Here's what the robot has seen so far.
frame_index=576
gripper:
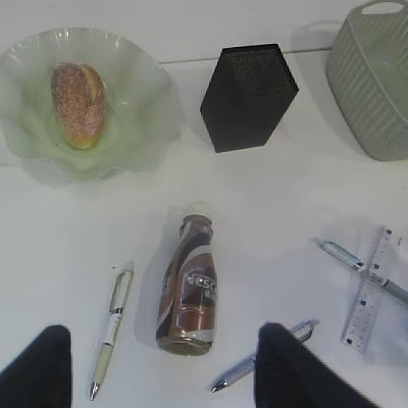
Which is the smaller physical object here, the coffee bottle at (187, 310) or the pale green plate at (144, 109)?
the coffee bottle
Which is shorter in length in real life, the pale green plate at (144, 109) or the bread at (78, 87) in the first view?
the bread
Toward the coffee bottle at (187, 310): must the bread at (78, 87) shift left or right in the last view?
right
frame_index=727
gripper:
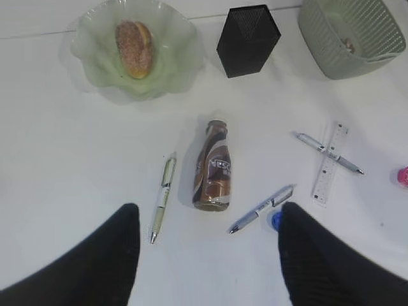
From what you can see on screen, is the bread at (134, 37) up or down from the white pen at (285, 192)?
up
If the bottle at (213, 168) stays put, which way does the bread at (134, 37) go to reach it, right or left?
right
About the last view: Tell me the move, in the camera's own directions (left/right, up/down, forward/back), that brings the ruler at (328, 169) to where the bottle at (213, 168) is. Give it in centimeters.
21.1 cm to the left / 0.9 cm up / 9.8 cm back
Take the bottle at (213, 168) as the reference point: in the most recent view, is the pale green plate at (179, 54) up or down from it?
up
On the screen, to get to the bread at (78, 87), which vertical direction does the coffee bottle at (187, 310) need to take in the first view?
up
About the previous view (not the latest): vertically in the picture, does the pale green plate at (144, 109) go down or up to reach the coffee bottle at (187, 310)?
down
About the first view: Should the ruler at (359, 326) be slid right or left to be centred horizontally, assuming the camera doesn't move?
left
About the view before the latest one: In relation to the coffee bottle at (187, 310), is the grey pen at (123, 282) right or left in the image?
left
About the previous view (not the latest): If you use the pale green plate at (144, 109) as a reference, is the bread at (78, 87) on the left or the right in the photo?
left
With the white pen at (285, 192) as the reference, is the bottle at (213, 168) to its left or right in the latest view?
left
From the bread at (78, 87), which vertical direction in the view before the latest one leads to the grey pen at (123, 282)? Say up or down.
down
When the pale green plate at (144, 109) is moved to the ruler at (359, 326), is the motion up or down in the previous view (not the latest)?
down
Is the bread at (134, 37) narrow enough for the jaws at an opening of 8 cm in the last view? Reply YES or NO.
YES
